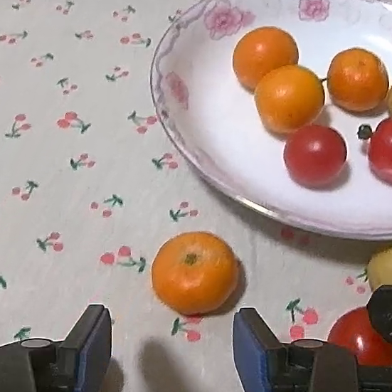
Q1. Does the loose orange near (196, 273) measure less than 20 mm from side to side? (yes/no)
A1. No.

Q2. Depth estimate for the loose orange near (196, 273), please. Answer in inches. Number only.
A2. 8.0

